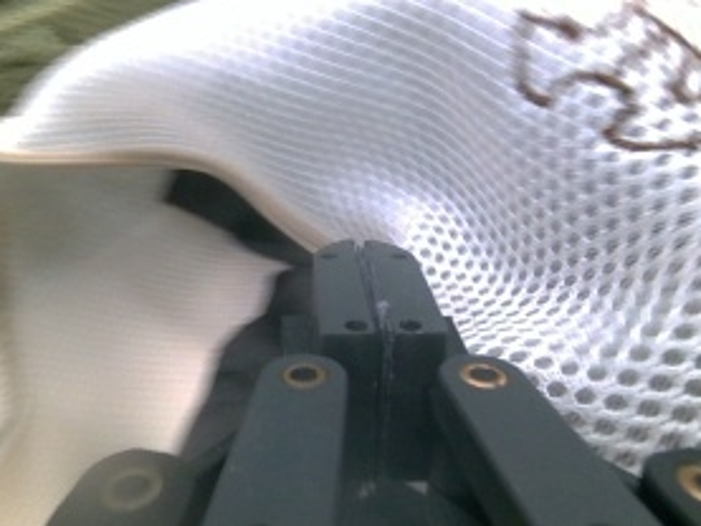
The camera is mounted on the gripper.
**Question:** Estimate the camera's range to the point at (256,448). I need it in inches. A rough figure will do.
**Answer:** 2 inches

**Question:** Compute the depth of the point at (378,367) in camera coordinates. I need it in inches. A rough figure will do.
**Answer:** 3 inches

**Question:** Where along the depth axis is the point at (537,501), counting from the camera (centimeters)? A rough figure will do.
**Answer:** 5 centimeters

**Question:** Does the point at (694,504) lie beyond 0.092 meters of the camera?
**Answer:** nope

